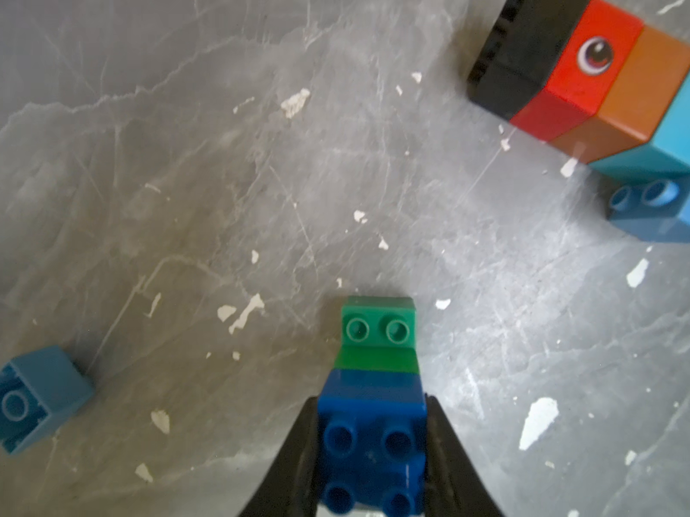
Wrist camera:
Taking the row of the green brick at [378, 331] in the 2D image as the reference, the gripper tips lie below it.
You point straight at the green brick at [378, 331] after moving 0.6 cm right and 0.8 cm up.
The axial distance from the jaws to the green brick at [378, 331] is 2.9 cm.
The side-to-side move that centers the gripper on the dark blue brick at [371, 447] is 0.2 cm right.
